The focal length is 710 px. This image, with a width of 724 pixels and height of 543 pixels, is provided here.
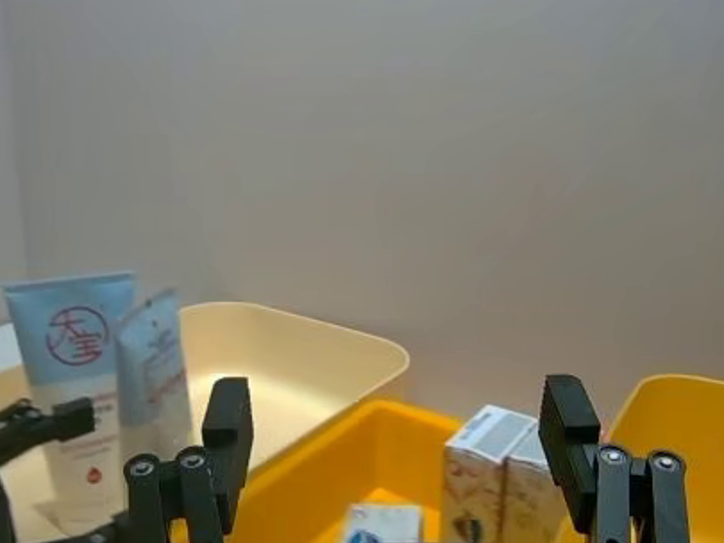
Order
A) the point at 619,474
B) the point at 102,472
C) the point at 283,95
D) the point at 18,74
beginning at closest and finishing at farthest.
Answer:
the point at 619,474
the point at 102,472
the point at 283,95
the point at 18,74

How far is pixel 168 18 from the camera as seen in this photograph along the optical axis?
67.5 centimetres

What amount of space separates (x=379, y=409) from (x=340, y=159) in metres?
0.23

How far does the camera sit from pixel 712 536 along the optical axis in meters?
0.46

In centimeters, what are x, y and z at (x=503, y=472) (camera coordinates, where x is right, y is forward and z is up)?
(7.8, 38.8, -11.0)

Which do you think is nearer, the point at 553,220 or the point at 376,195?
the point at 553,220

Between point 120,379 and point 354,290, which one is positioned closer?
point 120,379

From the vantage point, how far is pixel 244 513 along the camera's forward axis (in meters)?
0.40

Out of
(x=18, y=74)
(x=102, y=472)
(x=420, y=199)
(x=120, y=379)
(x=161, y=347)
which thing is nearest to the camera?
(x=120, y=379)

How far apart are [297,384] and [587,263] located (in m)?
0.29

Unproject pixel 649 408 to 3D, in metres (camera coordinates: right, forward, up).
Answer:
(0.186, 0.456, -0.088)

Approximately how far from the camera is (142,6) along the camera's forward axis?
689 millimetres

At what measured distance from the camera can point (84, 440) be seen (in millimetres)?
457

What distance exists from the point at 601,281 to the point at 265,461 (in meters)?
0.28

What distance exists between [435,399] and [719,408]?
240 mm

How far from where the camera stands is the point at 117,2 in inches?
27.76

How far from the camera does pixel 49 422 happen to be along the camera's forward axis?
33.8 cm

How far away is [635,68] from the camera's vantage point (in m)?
0.47

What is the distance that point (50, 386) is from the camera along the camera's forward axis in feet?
1.46

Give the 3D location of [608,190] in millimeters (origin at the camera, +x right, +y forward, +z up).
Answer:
(177, 503, 58)

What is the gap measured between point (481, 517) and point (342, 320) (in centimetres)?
28.6

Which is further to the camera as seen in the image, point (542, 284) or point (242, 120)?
point (242, 120)

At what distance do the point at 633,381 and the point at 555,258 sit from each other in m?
0.11
